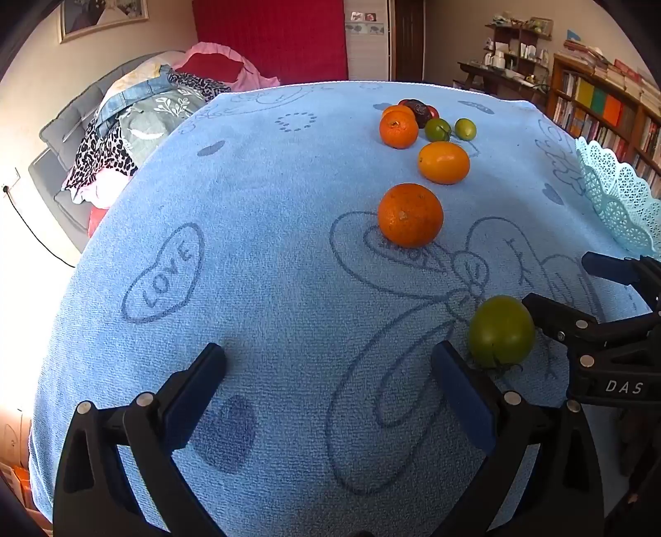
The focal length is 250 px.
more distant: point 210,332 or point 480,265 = Point 480,265
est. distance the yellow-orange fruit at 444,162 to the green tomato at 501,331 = 0.137 m
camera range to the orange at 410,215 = 0.128 m
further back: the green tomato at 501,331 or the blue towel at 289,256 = The blue towel
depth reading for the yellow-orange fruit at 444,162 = 0.168 m
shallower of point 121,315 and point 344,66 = Point 121,315
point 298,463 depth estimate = 0.082 m
